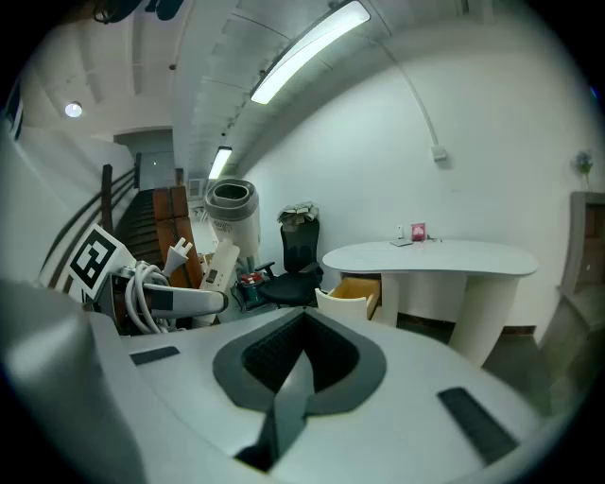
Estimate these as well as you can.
### What's the distance from my viewpoint to pixel [235, 185]? Measure in inches.
6.7 in

### Less than 30 in from the camera: is that where pixel [279, 112] is? Return a boolean.
false

### Find the depth of pixel [383, 320]. Measure in inches.
29.4 in

### Where along the depth axis is pixel [364, 152], counting from the camera? Measure in inches.
39.8 in

### Estimate depth: pixel [205, 283]. Measure in inches.
5.9 in

### Camera-to-pixel [283, 334] range? Measure in inches.
3.2 in

